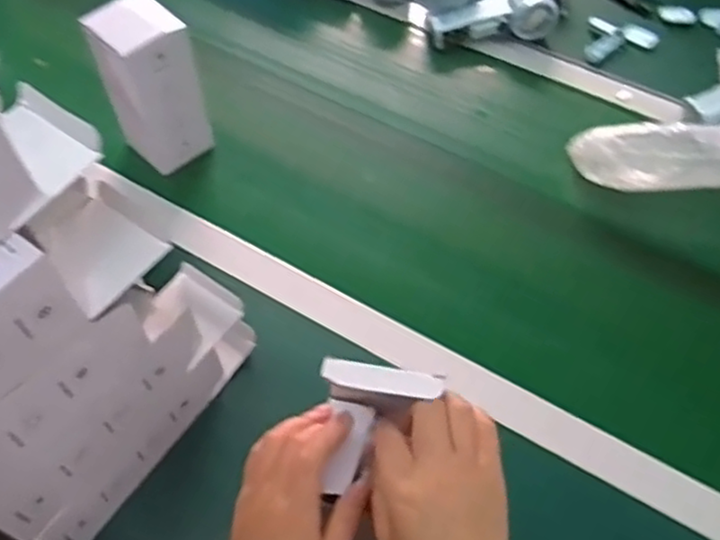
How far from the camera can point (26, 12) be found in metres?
1.338

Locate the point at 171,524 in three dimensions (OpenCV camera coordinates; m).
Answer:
(-0.165, 0.223, 0.609)

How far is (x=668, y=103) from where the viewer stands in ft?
2.683

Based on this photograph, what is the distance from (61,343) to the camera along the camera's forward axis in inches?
16.36

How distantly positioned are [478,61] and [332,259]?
0.334m

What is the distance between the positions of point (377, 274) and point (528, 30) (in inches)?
15.21

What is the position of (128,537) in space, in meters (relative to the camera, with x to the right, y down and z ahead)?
(-0.196, 0.227, 0.590)

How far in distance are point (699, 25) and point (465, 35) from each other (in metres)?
0.326

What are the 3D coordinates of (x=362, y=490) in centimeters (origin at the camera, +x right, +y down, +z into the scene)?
(0.2, 12.9, 40.4)

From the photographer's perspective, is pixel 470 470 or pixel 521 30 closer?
pixel 470 470

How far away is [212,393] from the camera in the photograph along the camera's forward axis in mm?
621

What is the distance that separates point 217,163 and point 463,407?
507 millimetres

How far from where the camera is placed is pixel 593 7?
3.058 ft

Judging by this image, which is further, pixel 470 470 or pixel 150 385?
pixel 150 385

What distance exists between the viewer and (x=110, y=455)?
20.49 inches

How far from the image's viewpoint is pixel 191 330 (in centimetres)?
53.6

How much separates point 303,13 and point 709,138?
0.605 metres

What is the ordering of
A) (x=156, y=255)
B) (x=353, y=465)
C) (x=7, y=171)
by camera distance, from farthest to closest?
(x=156, y=255) > (x=353, y=465) > (x=7, y=171)

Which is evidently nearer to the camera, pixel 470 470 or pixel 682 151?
pixel 470 470

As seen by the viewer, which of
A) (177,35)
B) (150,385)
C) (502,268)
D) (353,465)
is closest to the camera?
(353,465)

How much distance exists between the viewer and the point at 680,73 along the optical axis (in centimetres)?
85.4

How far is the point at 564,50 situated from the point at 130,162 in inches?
21.71

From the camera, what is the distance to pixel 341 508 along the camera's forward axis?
0.401m
